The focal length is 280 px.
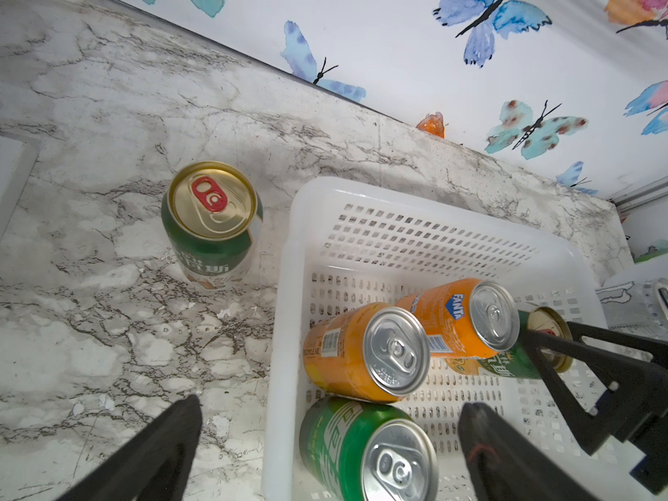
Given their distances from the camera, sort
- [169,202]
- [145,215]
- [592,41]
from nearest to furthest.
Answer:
[169,202], [145,215], [592,41]

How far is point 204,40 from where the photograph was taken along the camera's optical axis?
35.9 centimetres

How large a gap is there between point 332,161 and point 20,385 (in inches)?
13.83

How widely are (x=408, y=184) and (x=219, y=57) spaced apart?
0.295 meters

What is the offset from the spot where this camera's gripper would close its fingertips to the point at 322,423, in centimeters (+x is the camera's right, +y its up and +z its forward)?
(-0.7, -7.2, 11.8)

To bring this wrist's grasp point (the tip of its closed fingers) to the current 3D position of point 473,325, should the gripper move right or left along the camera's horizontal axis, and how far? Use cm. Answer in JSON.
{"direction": "right", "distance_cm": 11.0}

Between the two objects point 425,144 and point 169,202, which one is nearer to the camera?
point 169,202

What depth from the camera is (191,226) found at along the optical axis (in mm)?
171

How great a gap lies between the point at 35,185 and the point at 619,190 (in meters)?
0.930

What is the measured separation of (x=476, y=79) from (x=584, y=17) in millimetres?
119

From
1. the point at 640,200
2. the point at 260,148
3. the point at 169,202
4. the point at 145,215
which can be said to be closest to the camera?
the point at 169,202

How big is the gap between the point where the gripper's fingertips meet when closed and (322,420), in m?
0.142

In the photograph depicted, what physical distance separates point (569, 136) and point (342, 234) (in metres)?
0.471

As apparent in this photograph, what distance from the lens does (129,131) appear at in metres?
0.287

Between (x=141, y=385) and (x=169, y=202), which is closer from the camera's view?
(x=169, y=202)

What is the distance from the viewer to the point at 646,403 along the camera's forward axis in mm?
160

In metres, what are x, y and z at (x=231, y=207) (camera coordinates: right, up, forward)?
(-0.067, 0.026, 0.183)

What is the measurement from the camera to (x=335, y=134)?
1.285ft

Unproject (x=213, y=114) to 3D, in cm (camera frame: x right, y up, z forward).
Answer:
(-14.2, 14.9, 33.0)

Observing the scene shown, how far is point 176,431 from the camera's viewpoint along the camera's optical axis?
0.274 feet

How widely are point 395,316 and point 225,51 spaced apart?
381mm

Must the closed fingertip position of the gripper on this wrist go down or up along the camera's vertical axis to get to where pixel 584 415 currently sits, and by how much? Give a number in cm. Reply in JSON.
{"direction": "down", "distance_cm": 4.5}

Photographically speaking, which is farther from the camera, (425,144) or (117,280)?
(425,144)

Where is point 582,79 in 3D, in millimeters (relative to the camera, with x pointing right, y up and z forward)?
(349, 225, 406)

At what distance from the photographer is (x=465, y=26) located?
13.92 inches

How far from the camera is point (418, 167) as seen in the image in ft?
1.425

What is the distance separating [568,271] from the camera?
0.318 metres
